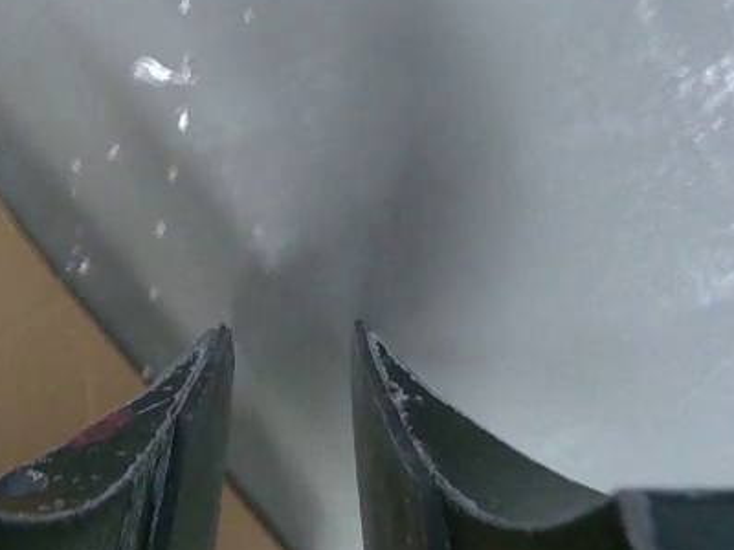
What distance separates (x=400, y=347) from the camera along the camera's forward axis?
15.2cm

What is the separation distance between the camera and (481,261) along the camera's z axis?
0.143m

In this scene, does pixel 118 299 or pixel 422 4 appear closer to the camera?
pixel 422 4

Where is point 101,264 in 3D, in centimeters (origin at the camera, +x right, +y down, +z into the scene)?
(-6.0, -0.2, 15.9)

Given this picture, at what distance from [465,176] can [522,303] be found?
28 millimetres

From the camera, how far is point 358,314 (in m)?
0.152

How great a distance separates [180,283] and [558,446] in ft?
0.287

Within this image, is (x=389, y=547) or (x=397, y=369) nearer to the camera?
(x=389, y=547)

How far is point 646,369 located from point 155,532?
10.6cm

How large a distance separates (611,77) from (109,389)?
0.119m

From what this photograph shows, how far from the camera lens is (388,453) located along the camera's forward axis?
3.66 inches

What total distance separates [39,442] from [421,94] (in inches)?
3.83

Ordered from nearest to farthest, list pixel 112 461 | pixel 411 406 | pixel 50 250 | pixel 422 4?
pixel 112 461 → pixel 411 406 → pixel 422 4 → pixel 50 250

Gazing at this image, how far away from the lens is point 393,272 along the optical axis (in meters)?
0.147

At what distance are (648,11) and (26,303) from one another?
132 millimetres

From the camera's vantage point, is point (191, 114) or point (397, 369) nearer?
point (397, 369)

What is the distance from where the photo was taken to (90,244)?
158 mm

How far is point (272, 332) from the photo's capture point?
0.157 meters

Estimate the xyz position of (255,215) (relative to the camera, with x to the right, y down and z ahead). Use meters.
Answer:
(-0.023, -0.012, 0.148)

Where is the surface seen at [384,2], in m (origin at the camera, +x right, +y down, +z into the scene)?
(0.003, -0.050, 0.129)

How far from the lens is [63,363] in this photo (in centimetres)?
14.8

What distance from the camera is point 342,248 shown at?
0.147 meters

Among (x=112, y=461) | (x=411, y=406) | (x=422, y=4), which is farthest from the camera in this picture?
(x=422, y=4)
